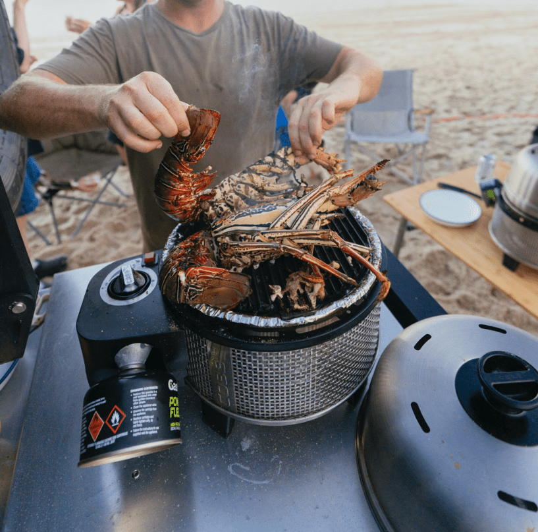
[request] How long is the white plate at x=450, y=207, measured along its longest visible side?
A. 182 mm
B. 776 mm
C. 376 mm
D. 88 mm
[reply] A.
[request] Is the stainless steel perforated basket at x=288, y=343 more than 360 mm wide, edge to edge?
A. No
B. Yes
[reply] A.
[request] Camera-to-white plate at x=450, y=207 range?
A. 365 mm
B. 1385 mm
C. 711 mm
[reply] B.
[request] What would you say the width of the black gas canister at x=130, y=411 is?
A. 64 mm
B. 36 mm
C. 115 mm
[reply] C.
